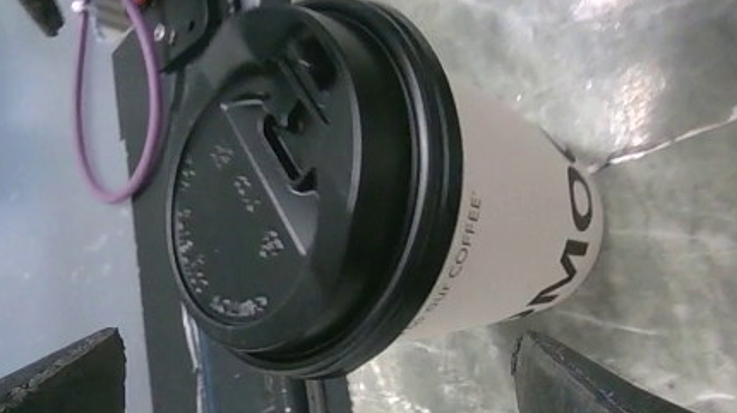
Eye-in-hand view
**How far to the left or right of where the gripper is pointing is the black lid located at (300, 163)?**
left 0.5 cm

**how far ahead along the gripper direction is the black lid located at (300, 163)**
2.9 cm

